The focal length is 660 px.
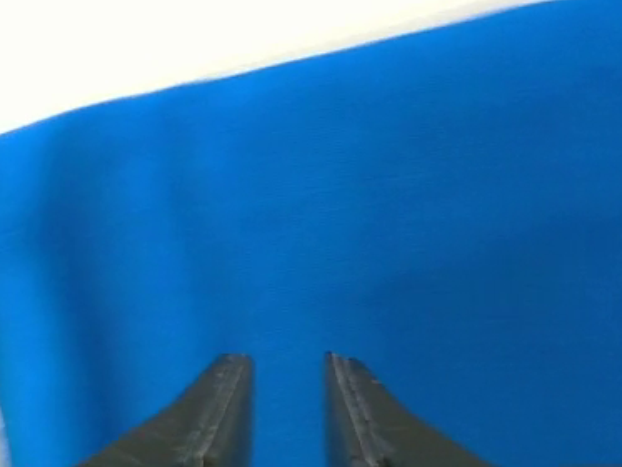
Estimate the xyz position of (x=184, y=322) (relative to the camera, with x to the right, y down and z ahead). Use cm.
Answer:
(-4.2, 3.0, 21.5)

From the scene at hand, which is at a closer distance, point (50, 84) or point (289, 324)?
point (289, 324)

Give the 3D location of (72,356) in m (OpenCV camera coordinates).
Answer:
(-0.079, 0.041, 0.213)

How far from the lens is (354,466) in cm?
8.6

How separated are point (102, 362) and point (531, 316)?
0.480 feet

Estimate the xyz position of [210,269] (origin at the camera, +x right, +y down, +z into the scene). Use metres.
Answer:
(-0.033, 0.012, 0.217)

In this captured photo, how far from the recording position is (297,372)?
8.57 inches

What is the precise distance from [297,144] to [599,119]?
10.2 centimetres

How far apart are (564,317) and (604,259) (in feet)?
0.08

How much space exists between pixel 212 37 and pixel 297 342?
116mm

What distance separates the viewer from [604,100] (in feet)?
0.74

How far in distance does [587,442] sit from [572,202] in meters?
0.08

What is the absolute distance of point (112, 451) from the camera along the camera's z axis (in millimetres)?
86

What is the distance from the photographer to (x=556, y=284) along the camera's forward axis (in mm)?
227

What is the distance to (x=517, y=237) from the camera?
0.743ft

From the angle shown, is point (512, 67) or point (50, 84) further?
point (50, 84)

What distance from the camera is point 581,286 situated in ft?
0.75

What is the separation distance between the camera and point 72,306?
0.699ft

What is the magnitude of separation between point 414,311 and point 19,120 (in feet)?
0.53

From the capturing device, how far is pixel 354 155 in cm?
22.1
